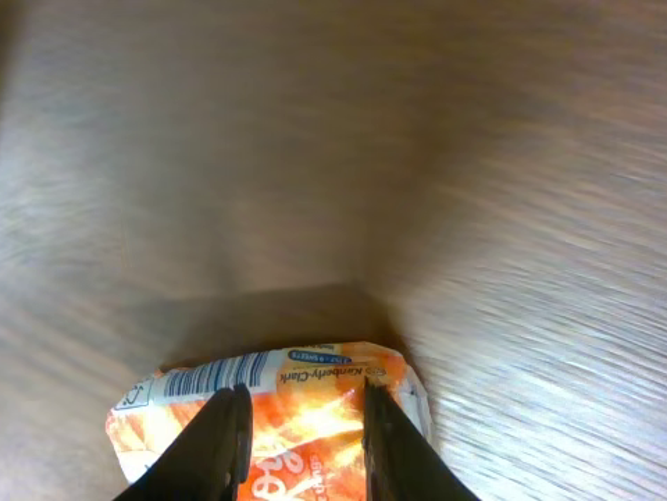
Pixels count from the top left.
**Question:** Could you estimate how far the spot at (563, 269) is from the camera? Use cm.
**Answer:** about 9.3 centimeters

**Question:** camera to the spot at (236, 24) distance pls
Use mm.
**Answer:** about 88 millimeters

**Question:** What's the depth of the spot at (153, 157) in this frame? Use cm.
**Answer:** about 10.2 centimeters

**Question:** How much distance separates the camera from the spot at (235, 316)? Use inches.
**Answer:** about 4.5 inches

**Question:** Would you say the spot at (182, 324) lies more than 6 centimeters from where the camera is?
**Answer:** yes

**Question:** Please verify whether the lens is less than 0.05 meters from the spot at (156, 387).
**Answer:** no

